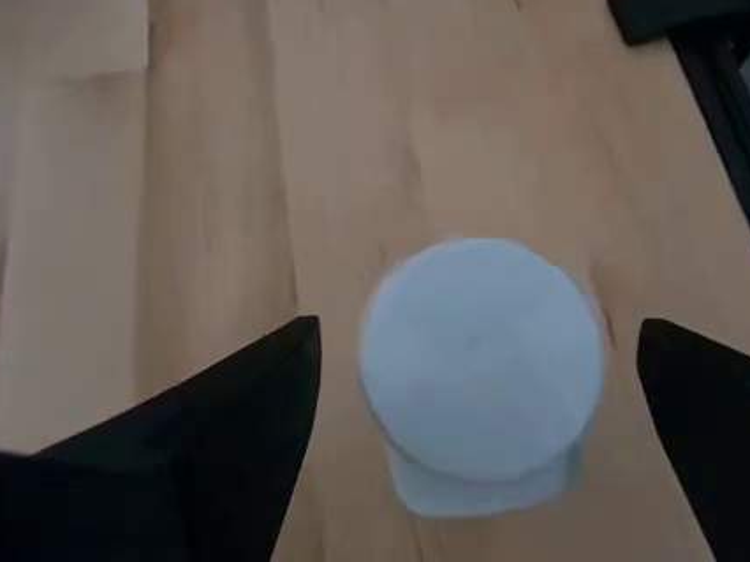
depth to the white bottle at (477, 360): 0.087 m
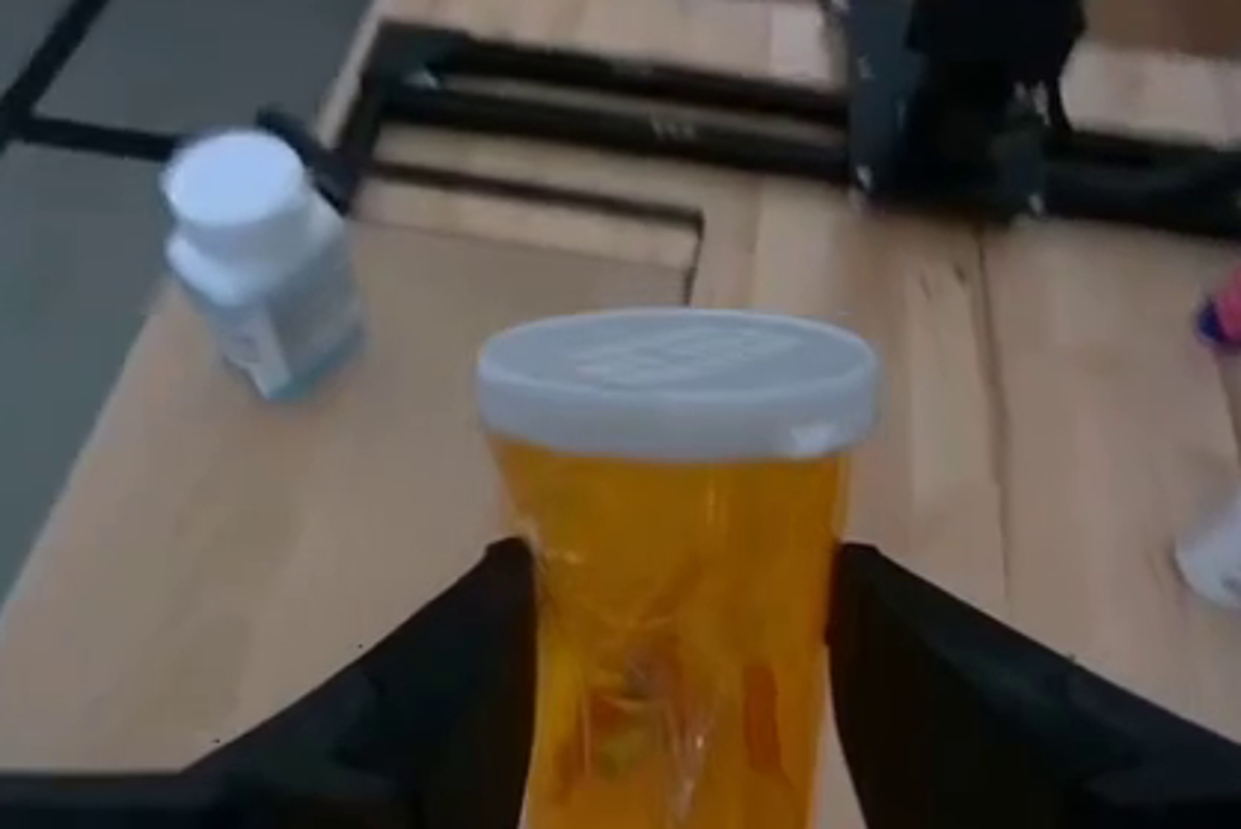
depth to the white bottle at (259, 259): 0.288 m
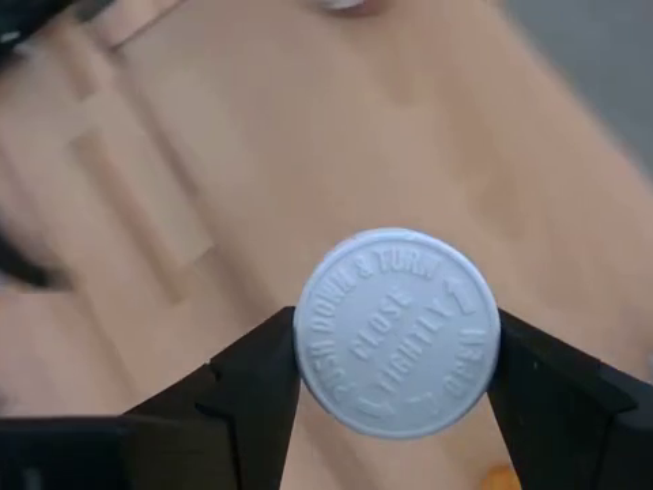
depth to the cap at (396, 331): 0.091 m
